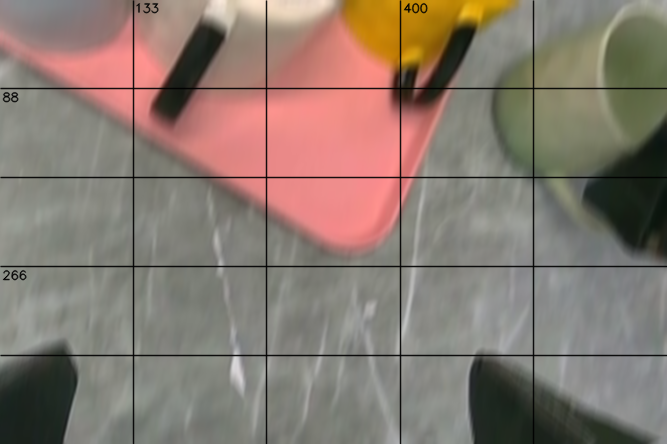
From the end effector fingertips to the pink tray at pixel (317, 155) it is 0.271 metres.
